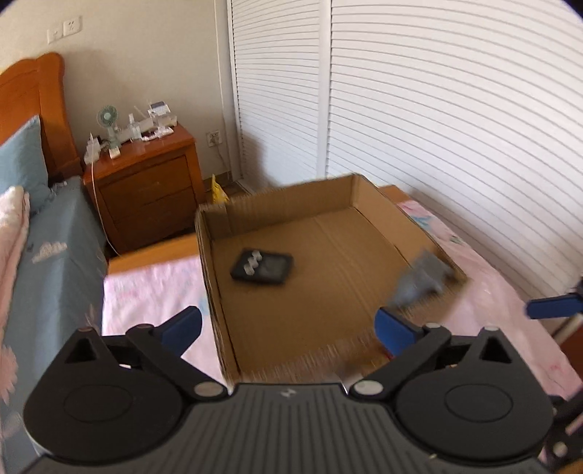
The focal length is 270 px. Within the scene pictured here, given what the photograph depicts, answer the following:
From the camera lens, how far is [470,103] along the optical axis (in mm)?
365

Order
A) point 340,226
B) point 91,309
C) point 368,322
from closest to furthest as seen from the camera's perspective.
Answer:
point 368,322
point 340,226
point 91,309

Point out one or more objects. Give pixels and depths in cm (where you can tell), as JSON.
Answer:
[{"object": "open cardboard box", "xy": [215, 292]}, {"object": "wooden nightstand", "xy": [146, 186], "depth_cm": 94.5}]

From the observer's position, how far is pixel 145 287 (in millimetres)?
335

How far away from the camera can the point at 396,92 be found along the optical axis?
498mm

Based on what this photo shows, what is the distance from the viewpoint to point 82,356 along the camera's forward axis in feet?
0.22

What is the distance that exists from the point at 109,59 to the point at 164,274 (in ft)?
3.94

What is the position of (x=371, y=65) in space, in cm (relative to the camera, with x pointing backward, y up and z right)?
(-51.2, 42.2, 19.6)

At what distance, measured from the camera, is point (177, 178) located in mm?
1013

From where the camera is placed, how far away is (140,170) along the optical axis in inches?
35.08

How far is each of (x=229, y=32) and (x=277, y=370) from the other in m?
1.45

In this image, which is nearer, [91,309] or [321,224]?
[321,224]

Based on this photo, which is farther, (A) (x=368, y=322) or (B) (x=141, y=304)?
(B) (x=141, y=304)

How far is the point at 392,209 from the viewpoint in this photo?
340 millimetres

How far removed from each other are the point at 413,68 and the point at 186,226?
107.3 centimetres

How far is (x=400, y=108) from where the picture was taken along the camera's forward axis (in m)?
0.51

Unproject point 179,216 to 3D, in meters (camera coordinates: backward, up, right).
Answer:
(-1.116, 0.127, -0.476)

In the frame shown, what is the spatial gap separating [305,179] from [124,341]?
989 mm
